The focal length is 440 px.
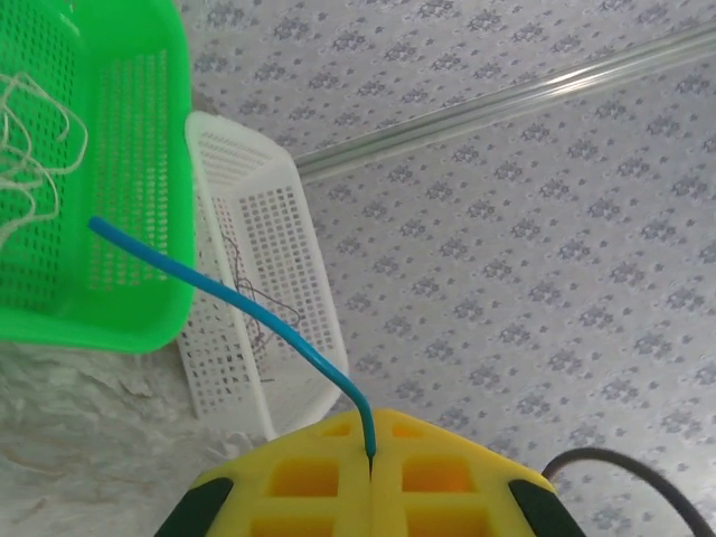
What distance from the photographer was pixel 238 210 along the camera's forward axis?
0.638 m

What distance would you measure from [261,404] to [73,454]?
0.147m

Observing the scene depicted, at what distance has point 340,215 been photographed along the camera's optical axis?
2.904 ft

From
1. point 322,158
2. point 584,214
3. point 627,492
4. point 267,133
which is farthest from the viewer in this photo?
point 322,158

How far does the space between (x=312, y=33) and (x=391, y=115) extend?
0.815 feet

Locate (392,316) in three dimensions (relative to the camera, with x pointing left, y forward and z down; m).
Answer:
(-0.052, 0.807, 0.086)

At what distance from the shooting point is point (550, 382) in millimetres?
704

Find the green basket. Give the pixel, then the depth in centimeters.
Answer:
(123, 168), 39.1 centimeters

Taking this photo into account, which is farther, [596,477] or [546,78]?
[546,78]

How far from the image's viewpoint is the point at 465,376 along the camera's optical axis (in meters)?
0.744

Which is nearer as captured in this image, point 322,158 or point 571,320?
point 571,320

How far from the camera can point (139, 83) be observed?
0.420 meters

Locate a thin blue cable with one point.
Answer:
(224, 293)

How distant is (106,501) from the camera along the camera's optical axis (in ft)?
1.140

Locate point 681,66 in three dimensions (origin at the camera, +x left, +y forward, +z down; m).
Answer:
(-0.551, 0.751, -0.351)

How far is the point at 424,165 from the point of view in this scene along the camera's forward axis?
0.855 meters

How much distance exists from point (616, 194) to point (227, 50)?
65.8 centimetres

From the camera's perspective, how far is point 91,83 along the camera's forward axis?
42.4 centimetres

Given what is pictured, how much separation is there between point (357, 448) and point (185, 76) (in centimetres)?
44.7
